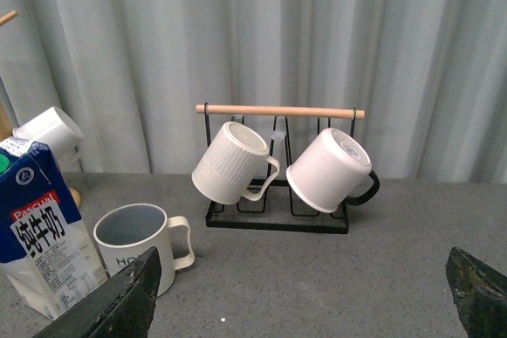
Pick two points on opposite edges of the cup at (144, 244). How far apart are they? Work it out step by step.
Physical size: about 13.1 cm
Edge pixels: (96, 224), (191, 264)
Size in the image = sqrt((191 - 96)^2 + (264 - 224)^2) = 103 px
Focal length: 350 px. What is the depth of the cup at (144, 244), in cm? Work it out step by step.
Distance = focal length * physical size / size in the image = 350 * 13.1 / 103 = 44.5 cm
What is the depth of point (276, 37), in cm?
56.3
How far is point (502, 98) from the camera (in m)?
0.620
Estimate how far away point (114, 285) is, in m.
0.079
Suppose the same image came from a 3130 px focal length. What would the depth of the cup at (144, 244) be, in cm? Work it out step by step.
Distance = focal length * physical size / size in the image = 3130 * 13.1 / 103 = 398.1 cm
